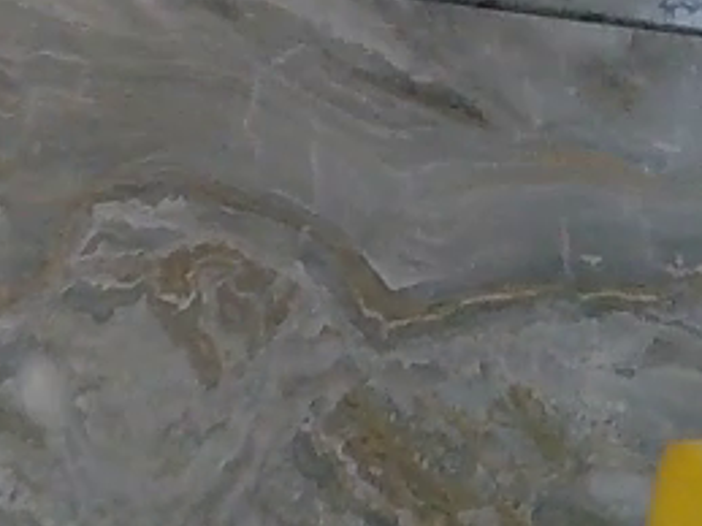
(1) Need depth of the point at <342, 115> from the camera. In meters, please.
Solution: 0.417
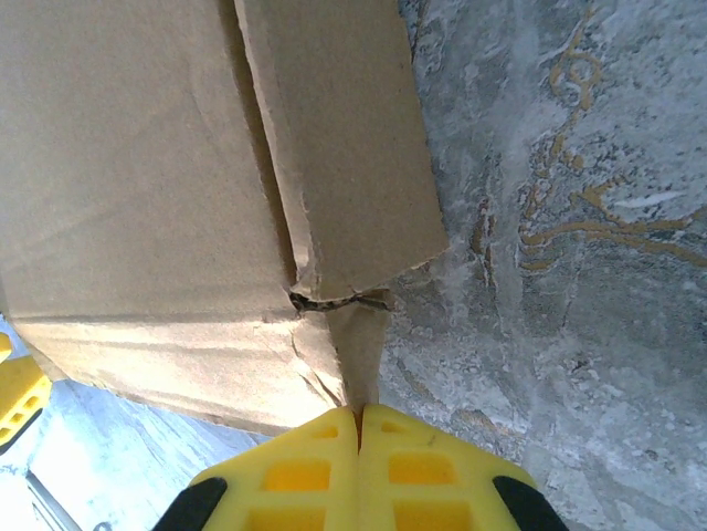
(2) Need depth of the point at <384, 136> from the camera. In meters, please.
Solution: 0.093
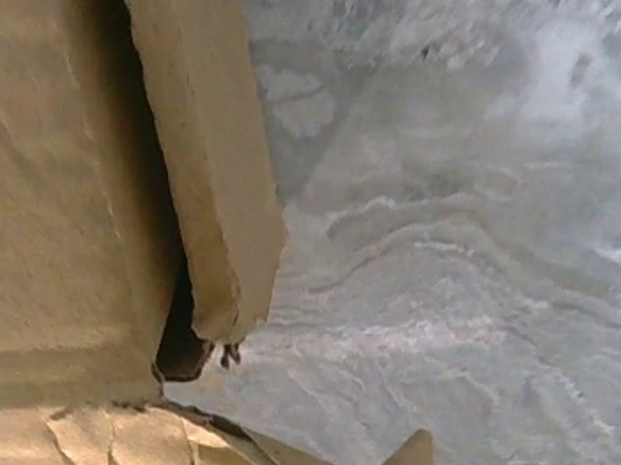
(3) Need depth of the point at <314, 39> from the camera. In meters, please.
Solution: 0.130
